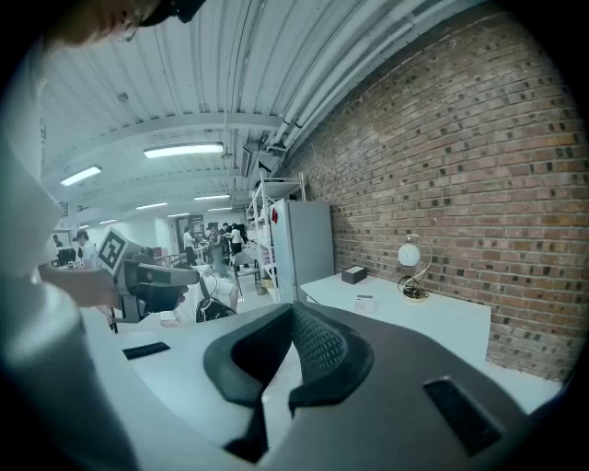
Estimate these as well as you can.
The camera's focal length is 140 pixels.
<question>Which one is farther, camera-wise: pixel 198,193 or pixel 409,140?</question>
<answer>pixel 198,193</answer>
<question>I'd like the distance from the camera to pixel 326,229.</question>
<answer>roughly 1.5 metres</answer>
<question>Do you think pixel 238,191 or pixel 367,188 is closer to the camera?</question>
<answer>pixel 367,188</answer>
